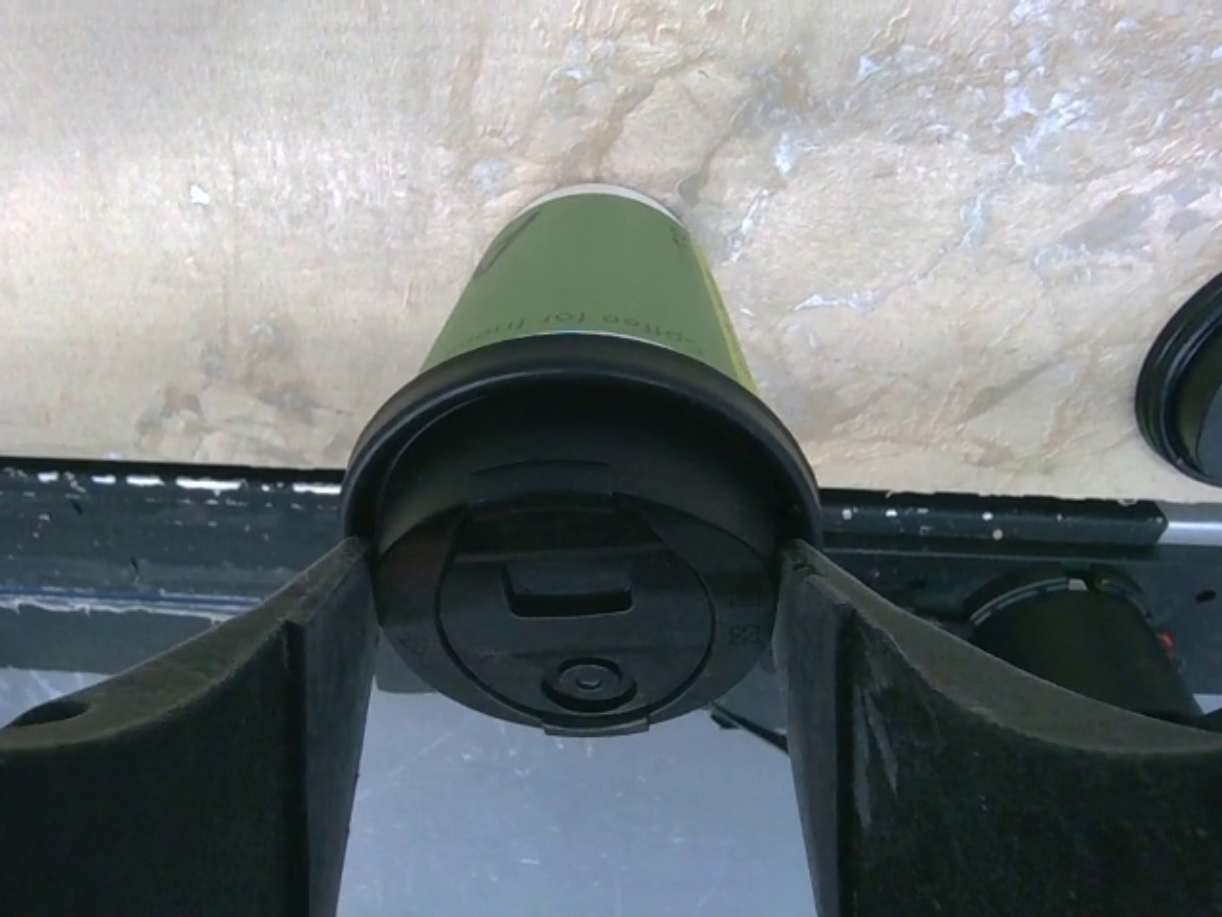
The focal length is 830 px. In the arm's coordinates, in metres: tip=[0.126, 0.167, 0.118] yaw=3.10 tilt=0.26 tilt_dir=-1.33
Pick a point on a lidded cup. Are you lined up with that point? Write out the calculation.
Lidded cup: at (581, 325)
Where the gripper would land: (577, 556)
Offset right in the image ≈ -0.001 m
Offset up in the image ≈ 0.039 m
Image right, in the arm's axes = (cos(yaw), sin(yaw)) = (cos(3.10), sin(3.10)) = (-0.999, 0.042)
Image up, in the arm's axes = (-sin(yaw), cos(yaw)) = (-0.042, -0.999)
Move = offset right · image right + offset up · image up = -0.001 · (-0.999, 0.042) + 0.039 · (-0.042, -0.999) = (-0.001, -0.039) m
New position = tip + move = (0.126, 0.167) + (-0.001, -0.039) = (0.125, 0.128) m
Distance to move = √((-0.001)² + (-0.039)²) = 0.039 m
Lined up (within 0.02 m)? 0.039 ≥ 0.02, so no
